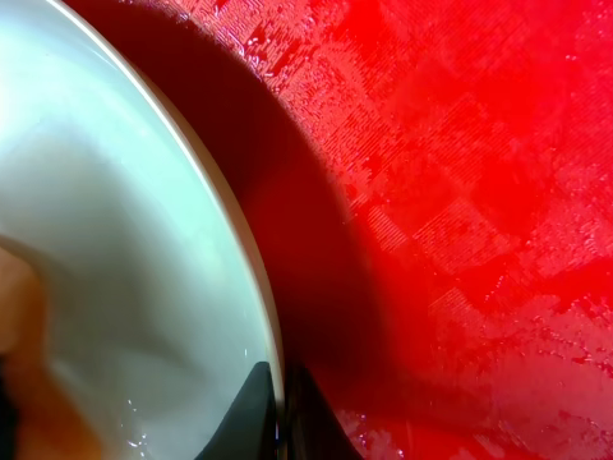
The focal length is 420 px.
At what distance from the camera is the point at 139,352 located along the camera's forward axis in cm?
10.7

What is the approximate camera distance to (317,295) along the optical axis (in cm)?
9.0

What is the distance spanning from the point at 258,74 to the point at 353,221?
0.035 meters

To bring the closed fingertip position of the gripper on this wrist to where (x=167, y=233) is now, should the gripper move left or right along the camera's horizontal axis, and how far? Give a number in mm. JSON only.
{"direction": "left", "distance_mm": 26}

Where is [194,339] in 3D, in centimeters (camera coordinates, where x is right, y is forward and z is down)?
(-2.7, 10.0, 2.7)

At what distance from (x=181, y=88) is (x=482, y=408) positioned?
0.297 feet

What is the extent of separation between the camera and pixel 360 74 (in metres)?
0.076

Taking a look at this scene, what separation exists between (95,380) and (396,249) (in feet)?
0.313

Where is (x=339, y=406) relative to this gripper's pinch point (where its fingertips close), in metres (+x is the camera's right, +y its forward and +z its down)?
(0.013, 0.001, 0.006)

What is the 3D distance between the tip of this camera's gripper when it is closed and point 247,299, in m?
0.021

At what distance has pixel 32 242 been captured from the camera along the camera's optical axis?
10.9 centimetres

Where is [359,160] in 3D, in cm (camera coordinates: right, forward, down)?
(1.0, 8.0, -1.3)

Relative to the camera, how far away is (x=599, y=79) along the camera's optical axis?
0.215 feet

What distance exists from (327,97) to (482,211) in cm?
3.5

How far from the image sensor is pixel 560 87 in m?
0.067

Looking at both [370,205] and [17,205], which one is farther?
[17,205]

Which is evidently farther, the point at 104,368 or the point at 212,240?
the point at 104,368

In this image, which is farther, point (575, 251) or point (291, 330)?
point (291, 330)

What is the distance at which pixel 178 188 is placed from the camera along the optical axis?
3.48 inches

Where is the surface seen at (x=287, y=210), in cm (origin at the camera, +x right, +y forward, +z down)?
(-0.4, 8.7, -0.4)

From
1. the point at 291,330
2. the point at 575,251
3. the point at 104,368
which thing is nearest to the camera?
the point at 575,251

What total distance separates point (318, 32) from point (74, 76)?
5.5 cm

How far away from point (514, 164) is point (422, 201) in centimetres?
1.6

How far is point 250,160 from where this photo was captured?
0.284 feet

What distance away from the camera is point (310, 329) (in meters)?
0.092

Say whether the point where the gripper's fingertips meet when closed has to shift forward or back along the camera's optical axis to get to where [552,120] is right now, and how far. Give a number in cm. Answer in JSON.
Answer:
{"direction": "back", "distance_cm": 2.6}

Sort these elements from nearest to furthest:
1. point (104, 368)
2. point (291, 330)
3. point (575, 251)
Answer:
point (575, 251) < point (291, 330) < point (104, 368)
